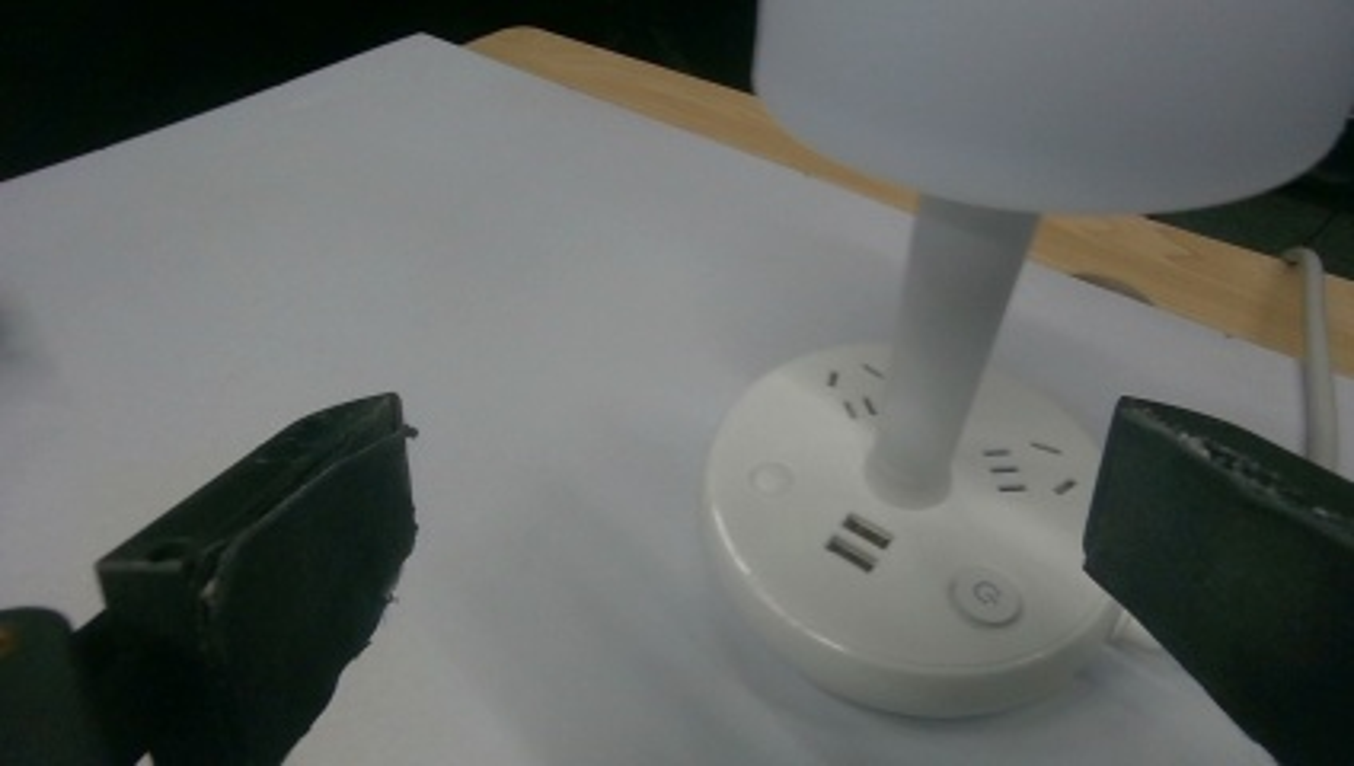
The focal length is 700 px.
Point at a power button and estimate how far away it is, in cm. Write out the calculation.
Location: (985, 598)
Opposite edges: (950, 596), (1020, 596)
Apparent size = 1020 - 950 = 70 px
Physical size ≈ 1.7 cm
Depth = focal length · physical size / apparent size = 700 · 1.7 / 70 = 17.0 cm
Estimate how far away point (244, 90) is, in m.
0.604
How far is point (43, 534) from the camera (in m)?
0.243
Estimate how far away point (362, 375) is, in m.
0.289
